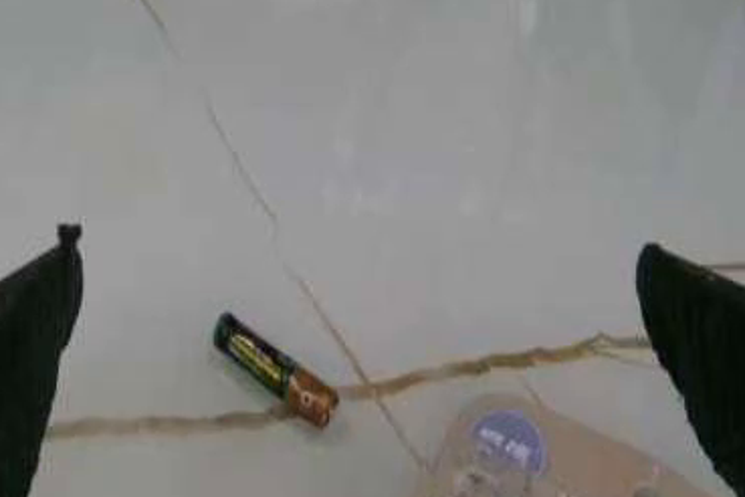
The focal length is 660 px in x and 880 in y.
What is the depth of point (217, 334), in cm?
21.1
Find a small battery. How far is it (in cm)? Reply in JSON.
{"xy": [275, 372], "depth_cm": 20.3}
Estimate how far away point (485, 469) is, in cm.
19.0
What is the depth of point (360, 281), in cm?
23.3
